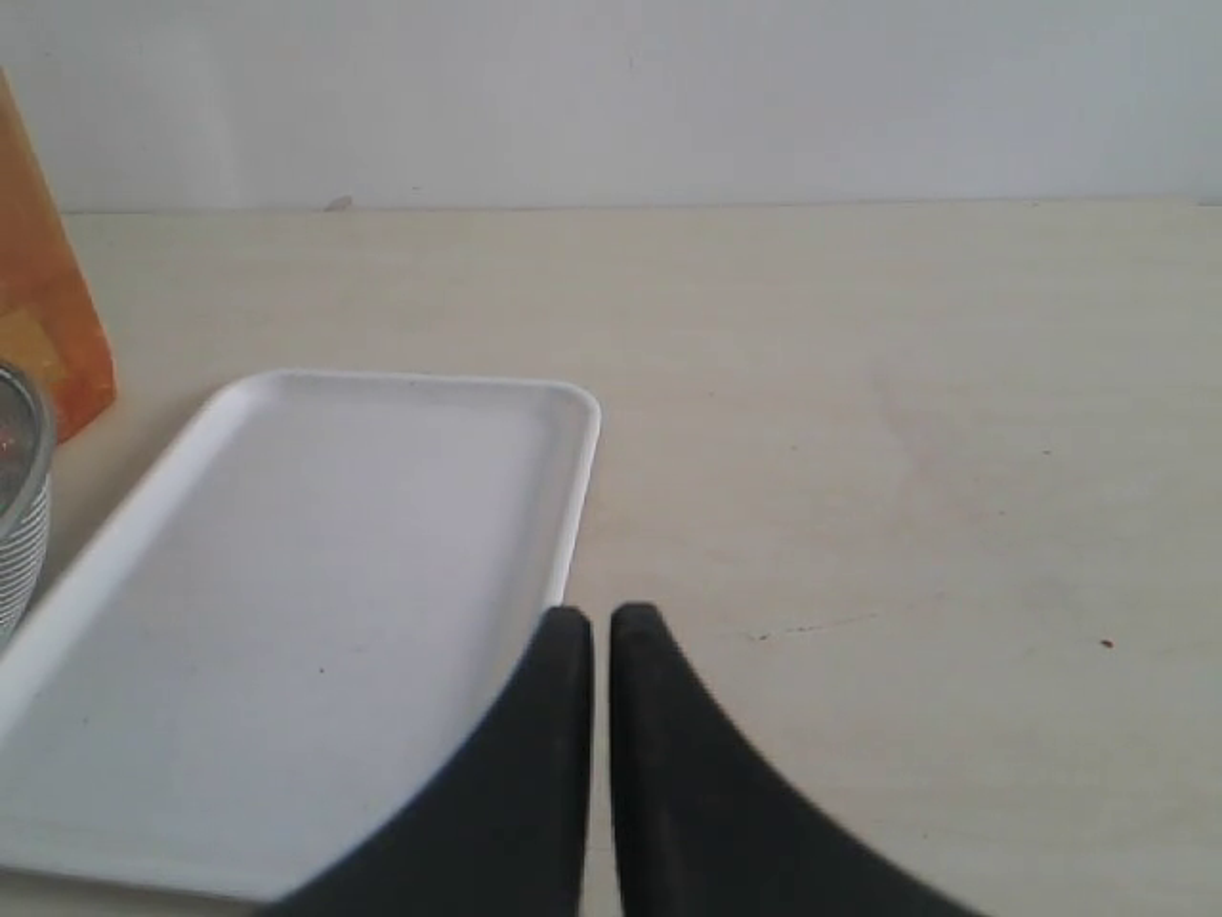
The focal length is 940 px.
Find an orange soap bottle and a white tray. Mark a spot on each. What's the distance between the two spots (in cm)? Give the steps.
Orange soap bottle: at (52, 339), depth ≈ 43.6 cm
White tray: at (302, 610), depth ≈ 37.4 cm
Offset in the image plane ≈ 17.5 cm
Depth offset = 43.6 - 37.4 = 6.2 cm
Straight-line distance = sqrt(offset in the image plane^2 + depth offset^2) = sqrt(17.5^2 + 6.2^2) = 18.6 cm
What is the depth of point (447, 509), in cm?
42.0
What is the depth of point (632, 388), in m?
0.495
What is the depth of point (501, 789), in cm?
7.5
